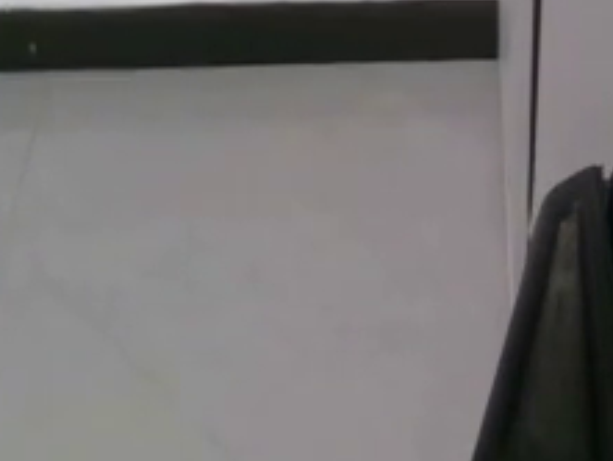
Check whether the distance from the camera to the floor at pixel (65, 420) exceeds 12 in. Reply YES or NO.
YES

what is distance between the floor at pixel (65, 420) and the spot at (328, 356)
8.1 in

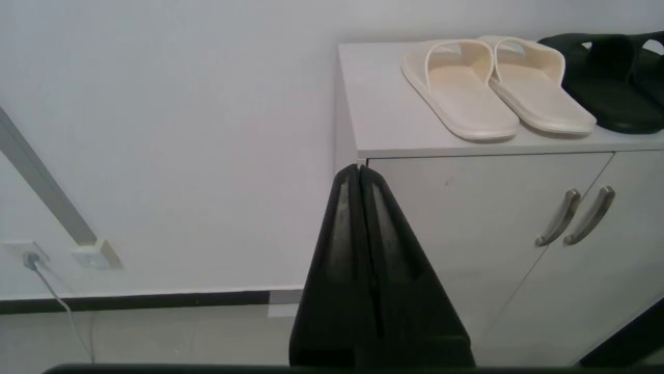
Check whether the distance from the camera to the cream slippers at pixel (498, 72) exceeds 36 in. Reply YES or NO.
NO

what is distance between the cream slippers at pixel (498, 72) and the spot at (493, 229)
7.8 in

